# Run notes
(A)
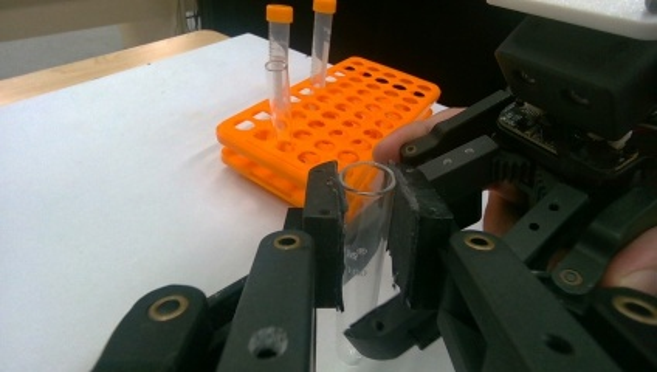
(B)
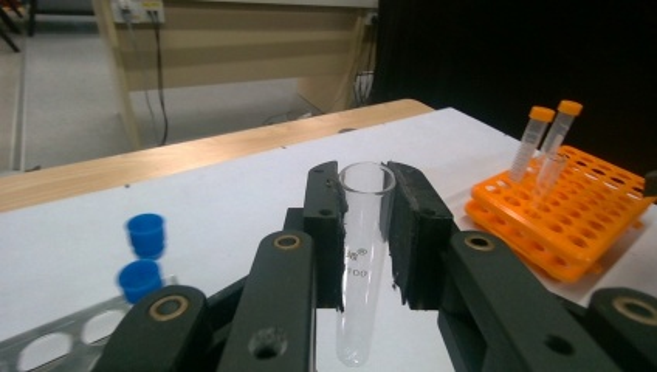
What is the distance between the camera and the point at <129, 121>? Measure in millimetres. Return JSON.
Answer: {"estimate_mm": 1460}
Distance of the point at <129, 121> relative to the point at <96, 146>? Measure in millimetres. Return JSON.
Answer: {"estimate_mm": 319}
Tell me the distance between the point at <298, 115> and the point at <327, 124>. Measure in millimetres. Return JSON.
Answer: {"estimate_mm": 1544}
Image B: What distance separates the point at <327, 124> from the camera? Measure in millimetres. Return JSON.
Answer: {"estimate_mm": 602}
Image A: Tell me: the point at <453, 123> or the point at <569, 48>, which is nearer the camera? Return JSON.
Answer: {"estimate": "point at <569, 48>"}
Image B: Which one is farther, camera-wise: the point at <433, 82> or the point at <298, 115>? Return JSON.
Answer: {"estimate": "point at <298, 115>"}
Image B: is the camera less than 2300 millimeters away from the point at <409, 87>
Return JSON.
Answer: {"estimate": true}
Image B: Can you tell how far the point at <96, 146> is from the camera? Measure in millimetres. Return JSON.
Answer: {"estimate_mm": 1625}
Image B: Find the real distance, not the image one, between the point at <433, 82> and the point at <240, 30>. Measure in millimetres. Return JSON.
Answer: {"estimate_mm": 892}
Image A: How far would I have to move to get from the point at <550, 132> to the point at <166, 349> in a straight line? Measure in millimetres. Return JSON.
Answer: {"estimate_mm": 144}
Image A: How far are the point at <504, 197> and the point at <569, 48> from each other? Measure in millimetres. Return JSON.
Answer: {"estimate_mm": 70}
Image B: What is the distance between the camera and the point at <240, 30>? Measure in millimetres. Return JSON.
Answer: {"estimate_mm": 1514}
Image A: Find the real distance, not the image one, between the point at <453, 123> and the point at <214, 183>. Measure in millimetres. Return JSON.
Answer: {"estimate_mm": 211}
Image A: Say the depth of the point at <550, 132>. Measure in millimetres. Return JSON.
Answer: {"estimate_mm": 130}
